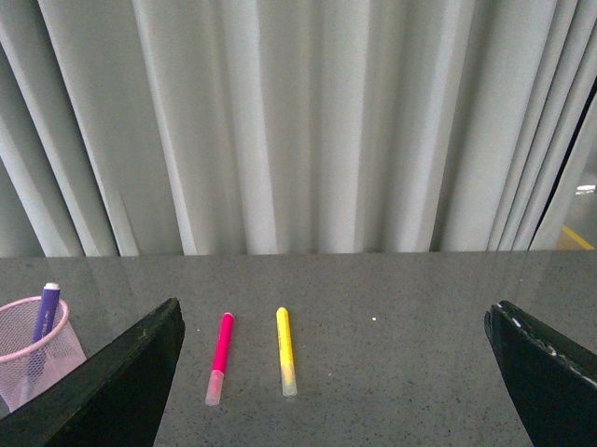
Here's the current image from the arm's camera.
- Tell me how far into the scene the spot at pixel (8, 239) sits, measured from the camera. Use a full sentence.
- From the lens, the spot at pixel (8, 239) is about 67.5 cm away.
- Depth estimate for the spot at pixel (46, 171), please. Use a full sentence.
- As far as I can tell, the spot at pixel (46, 171) is 58.6 cm from the camera.
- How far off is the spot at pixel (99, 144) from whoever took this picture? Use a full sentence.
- The camera depth at the spot at pixel (99, 144) is 55.4 cm.
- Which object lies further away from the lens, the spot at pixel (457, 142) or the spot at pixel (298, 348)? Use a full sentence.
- Of the spot at pixel (457, 142) and the spot at pixel (298, 348), the one sitting further away is the spot at pixel (457, 142).
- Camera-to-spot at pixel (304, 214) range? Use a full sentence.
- Looking through the camera, the spot at pixel (304, 214) is about 70.0 cm away.
